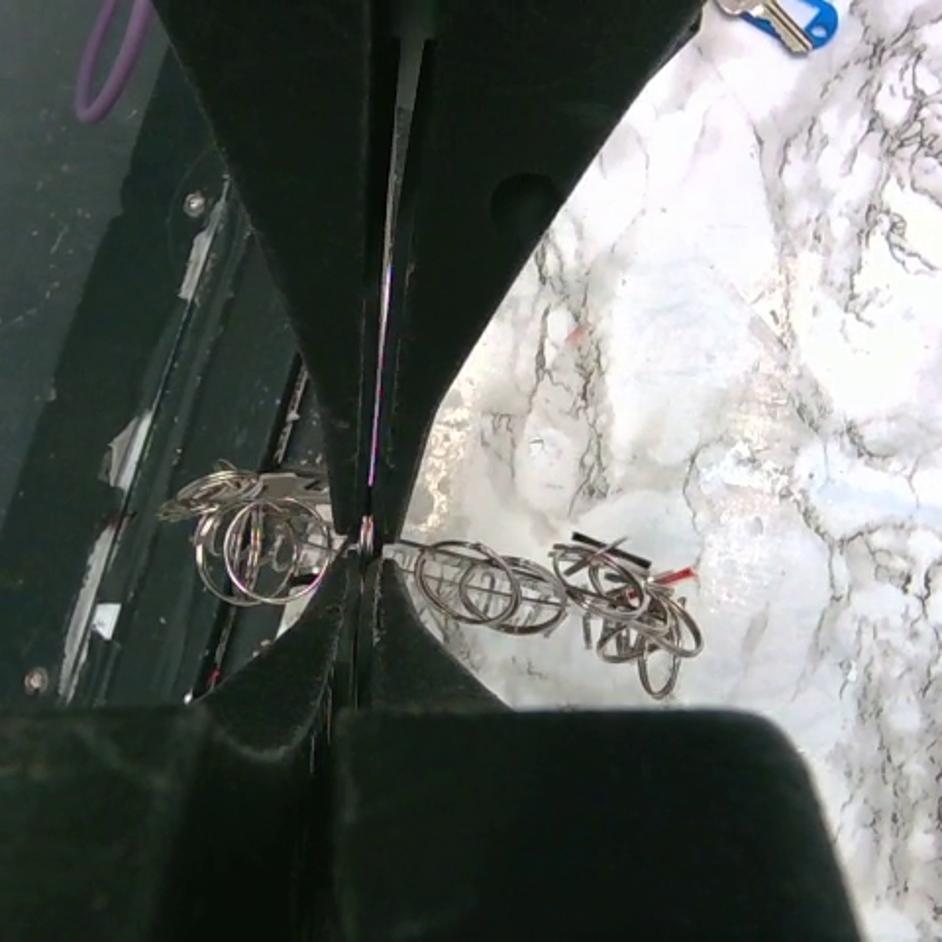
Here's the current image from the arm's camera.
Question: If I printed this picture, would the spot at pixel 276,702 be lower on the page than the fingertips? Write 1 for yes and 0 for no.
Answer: 1

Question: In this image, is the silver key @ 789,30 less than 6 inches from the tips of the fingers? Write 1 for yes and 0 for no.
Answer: 0

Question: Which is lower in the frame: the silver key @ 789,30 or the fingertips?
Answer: the fingertips

